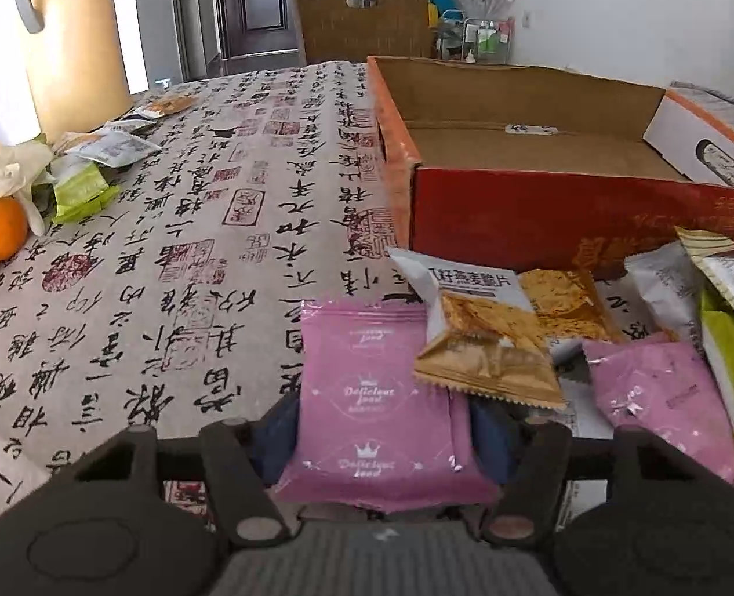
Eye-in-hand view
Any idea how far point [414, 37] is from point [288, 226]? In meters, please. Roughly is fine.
1.05
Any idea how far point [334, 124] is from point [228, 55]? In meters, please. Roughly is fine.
4.33
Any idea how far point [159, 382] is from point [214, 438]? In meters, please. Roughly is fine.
0.11
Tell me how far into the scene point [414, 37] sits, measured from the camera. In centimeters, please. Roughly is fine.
105
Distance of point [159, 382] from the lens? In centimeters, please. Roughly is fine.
18
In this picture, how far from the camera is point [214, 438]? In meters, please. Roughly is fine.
0.09
